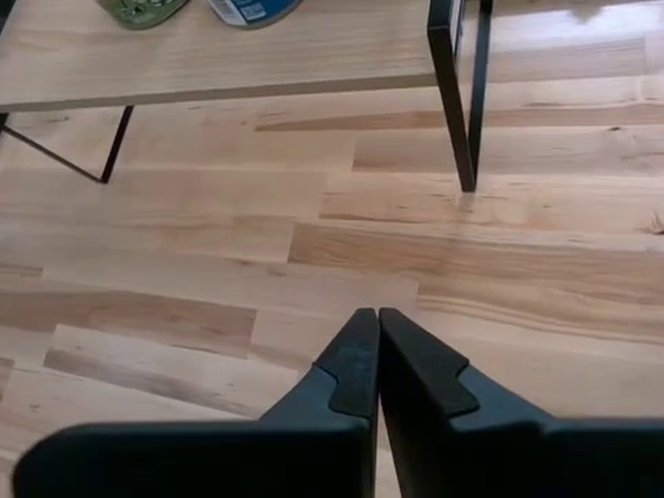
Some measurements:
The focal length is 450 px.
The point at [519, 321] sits three hundred twenty-two millimetres from the camera.
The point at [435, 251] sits three hundred sixty millimetres from the camera.
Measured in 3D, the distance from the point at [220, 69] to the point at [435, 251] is two hundred seven millimetres.
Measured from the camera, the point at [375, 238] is three hundred eighty-one millimetres away.
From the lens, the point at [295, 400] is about sixty-three millimetres away.
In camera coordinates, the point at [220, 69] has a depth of two hundred ninety-two millimetres.
